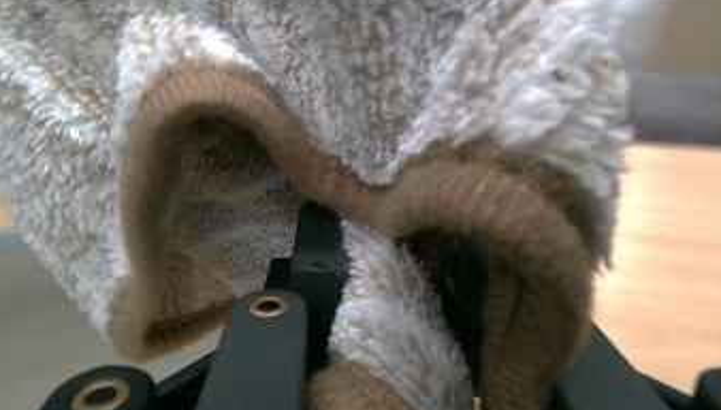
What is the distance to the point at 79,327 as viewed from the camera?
31.1 cm

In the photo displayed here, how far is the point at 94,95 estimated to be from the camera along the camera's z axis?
0.301 feet

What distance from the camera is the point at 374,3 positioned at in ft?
0.249

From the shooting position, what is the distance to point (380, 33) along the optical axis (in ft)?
0.250

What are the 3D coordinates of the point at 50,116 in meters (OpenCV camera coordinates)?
(-0.063, -0.018, 0.091)

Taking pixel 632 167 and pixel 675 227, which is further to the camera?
pixel 632 167

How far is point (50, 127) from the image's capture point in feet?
0.299

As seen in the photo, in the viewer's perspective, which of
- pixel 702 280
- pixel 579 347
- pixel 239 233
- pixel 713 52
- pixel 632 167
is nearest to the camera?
pixel 579 347

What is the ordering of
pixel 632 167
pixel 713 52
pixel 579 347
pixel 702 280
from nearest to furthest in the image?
pixel 579 347, pixel 702 280, pixel 632 167, pixel 713 52

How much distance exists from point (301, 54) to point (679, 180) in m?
0.430

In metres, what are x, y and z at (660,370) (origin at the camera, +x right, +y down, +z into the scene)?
(0.166, 0.092, 0.261)

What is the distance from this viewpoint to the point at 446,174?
0.063 metres

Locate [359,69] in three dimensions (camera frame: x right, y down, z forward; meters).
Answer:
(0.000, -0.023, 0.079)

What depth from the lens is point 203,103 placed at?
0.254 ft

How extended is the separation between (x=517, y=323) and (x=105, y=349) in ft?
1.013

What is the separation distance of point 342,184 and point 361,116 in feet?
0.041

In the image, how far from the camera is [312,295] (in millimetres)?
76

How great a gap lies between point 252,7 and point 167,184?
0.123 ft

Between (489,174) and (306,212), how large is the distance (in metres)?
0.041

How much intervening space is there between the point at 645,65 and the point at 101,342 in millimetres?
1603

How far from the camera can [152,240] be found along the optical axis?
0.092 meters

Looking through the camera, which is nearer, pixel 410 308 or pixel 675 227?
pixel 410 308
